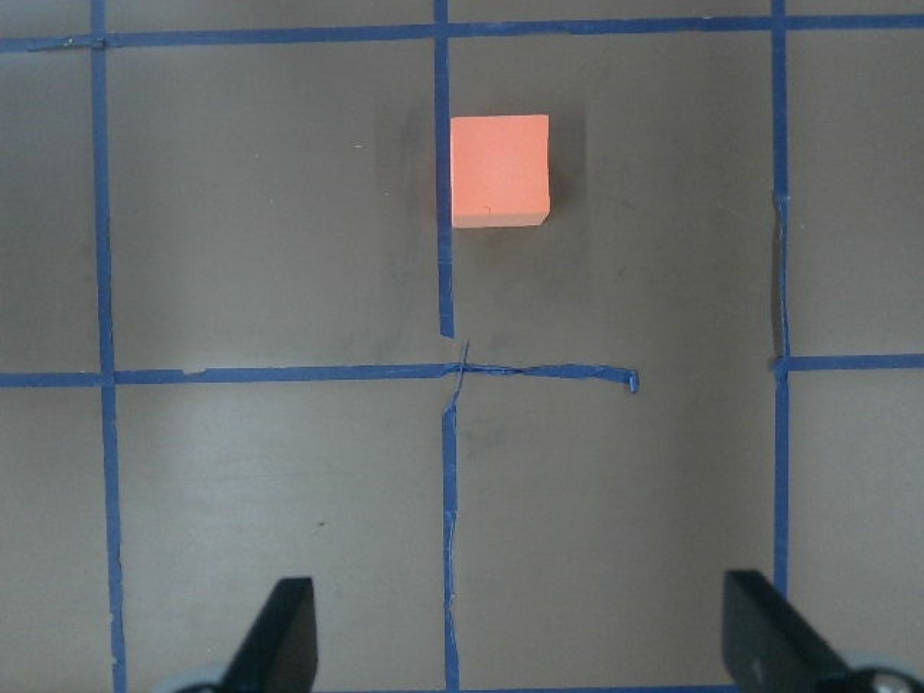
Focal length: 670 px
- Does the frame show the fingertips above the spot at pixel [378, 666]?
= Yes
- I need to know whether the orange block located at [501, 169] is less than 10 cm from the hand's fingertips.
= No
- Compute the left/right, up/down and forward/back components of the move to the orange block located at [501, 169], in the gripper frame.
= Right: 0.9 cm; up: 14.2 cm; forward: 27.2 cm
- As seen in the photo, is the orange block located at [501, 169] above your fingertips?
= Yes
